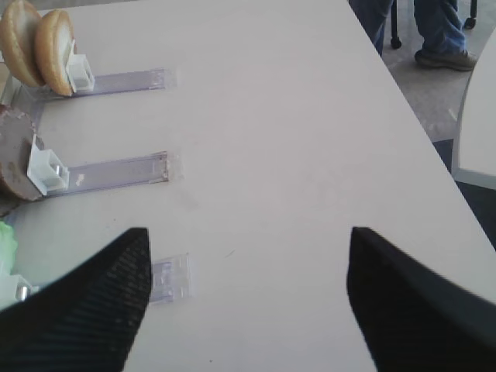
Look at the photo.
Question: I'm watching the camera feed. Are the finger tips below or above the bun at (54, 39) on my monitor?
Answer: In the photo, the finger tips are below the bun at (54, 39).

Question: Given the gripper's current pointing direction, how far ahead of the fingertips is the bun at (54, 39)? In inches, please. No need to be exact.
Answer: 13 inches forward.

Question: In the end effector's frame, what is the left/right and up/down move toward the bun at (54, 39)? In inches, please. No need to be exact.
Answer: 8 inches to the left and 2 inches up in the tool frame.

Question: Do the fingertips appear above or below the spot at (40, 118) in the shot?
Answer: The fingertips appear below the spot at (40, 118) in the shot.

